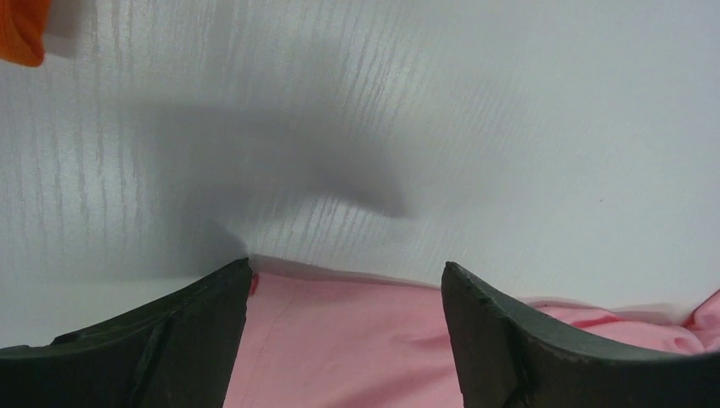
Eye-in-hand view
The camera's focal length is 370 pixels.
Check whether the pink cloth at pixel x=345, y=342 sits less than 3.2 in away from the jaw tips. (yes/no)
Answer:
yes
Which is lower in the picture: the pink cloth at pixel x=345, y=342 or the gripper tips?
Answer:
the pink cloth at pixel x=345, y=342
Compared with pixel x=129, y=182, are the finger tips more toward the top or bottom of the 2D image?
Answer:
bottom
